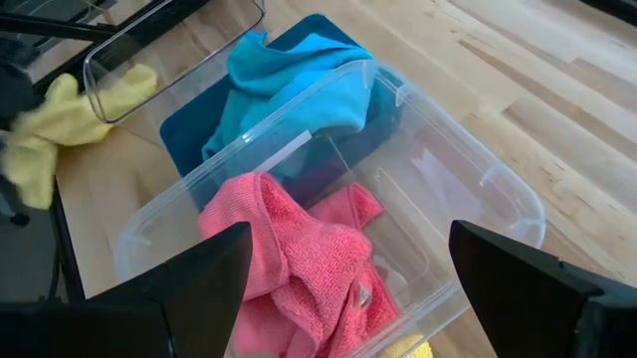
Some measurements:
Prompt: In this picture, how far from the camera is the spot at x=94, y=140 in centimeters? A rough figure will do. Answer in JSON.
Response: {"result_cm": 51}

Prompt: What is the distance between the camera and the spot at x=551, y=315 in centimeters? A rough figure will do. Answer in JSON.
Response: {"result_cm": 7}

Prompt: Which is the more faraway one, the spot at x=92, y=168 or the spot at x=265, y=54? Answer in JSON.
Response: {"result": "spot at x=92, y=168"}

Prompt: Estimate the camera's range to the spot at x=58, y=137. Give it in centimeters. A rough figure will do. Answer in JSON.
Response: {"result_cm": 49}

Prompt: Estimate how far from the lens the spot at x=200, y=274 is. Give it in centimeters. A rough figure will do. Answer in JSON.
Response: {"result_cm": 7}

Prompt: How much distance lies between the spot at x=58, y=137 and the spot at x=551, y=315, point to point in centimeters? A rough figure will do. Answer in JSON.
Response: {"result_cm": 63}

